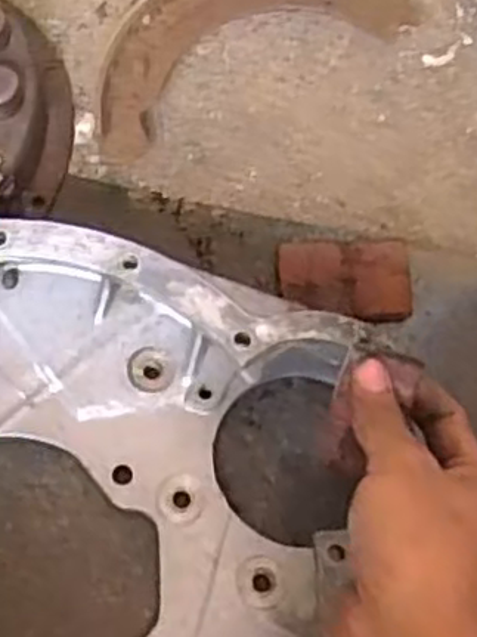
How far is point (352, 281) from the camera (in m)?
0.561
